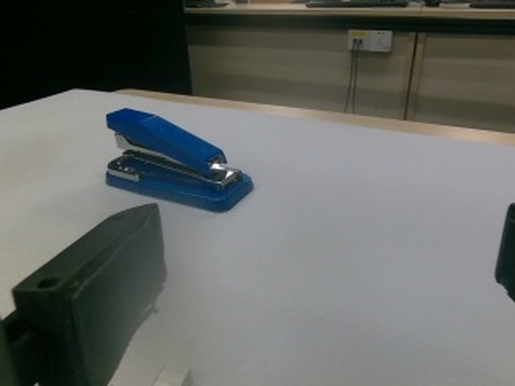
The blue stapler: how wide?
approx. 5.7 centimetres
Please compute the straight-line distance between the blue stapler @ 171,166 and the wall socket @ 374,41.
approx. 129.0 centimetres
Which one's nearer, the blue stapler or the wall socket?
the blue stapler
